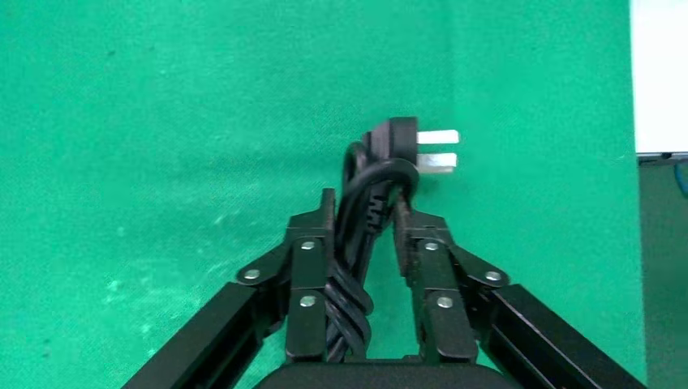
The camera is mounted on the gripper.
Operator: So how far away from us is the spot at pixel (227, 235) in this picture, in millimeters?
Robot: 208 millimeters
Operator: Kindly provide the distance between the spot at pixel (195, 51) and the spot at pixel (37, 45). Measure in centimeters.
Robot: 8.6 centimeters
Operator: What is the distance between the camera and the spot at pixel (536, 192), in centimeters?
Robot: 21.8 centimeters
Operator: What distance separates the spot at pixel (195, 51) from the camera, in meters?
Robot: 0.202 meters
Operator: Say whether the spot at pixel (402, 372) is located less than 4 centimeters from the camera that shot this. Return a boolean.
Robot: false
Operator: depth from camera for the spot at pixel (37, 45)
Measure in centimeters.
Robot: 19.6 centimeters
